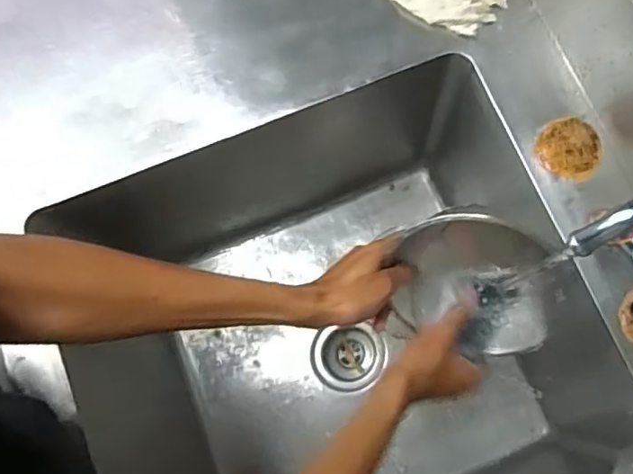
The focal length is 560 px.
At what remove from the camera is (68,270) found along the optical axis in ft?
1.345

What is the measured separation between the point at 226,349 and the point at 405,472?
0.337 m

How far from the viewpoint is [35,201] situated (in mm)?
619

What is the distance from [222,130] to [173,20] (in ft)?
0.471

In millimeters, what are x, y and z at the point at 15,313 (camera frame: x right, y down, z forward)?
(-197, 51, 400)

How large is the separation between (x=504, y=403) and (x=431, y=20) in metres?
0.575

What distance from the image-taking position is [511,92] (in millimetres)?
608

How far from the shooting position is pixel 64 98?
64.0 centimetres

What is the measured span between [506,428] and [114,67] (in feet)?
2.374

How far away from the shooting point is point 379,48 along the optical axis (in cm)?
62.5

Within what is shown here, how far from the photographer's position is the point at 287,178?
810mm

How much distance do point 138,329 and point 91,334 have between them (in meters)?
0.031

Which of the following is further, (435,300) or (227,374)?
(227,374)

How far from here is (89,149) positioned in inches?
24.74

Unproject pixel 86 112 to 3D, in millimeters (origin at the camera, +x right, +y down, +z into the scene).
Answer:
(-243, -134, 637)

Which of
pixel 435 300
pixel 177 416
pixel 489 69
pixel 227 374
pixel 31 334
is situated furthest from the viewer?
pixel 227 374

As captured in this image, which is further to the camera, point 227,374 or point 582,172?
point 227,374

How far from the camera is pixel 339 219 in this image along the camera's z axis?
93.4 centimetres

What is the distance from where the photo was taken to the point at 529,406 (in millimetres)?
825

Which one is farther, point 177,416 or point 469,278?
point 177,416

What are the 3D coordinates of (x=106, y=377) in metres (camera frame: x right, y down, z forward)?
(-0.282, 0.192, 0.807)

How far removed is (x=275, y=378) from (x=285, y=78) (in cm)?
48.1

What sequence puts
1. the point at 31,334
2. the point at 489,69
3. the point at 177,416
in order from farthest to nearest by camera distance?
1. the point at 177,416
2. the point at 489,69
3. the point at 31,334
